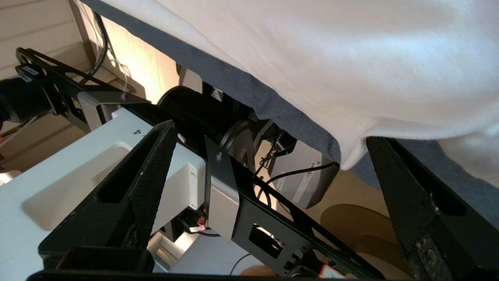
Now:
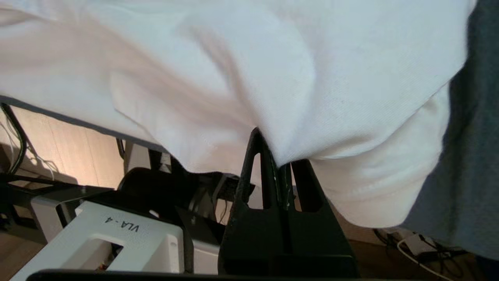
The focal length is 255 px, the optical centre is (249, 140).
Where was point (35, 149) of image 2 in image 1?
[114, 52]
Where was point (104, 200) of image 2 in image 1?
[138, 111]
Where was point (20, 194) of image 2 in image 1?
[71, 87]
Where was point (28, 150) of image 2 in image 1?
[109, 51]
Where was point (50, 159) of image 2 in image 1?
[125, 63]
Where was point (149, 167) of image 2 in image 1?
[200, 91]
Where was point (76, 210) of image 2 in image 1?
[112, 114]
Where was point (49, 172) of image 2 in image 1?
[124, 76]
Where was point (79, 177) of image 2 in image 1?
[146, 86]
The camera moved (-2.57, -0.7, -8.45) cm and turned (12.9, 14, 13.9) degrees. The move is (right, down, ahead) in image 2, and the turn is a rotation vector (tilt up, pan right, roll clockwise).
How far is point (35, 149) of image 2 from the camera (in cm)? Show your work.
In image 1: (114, 52)
Lens distortion: small
Without the rotation = (114, 52) rotated by (-12.9, -14, -13.9) degrees = (15, 149)
Disparity in x = 15 - 35 = -20 px
Pixels from centre = 15 - 249 = -234 px
Depth = (focal length * move right - pixels from centre * move ahead) / disparity = (255 * (-2.57) - (-234) * (-8.45)) / (-20) = (-655.35 - 1977.3) / (-20) = -2632.65 / (-20) = 131.6 cm
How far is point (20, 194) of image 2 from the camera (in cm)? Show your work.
In image 1: (71, 87)
Lens distortion: small
Without the rotation = (71, 87) rotated by (-12.9, -14, -13.9) degrees = (-45, 203)
Disparity in x = -45 - 20 = -65 px
Pixels from centre = -45 - 249 = -294 px
Depth = (focal length * move right - pixels from centre * move ahead) / disparity = (255 * (-2.57) - (-294) * (-8.45)) / (-65) = (-655.35 - 2484.3) / (-65) = -3139.65 / (-65) = 48.3 cm
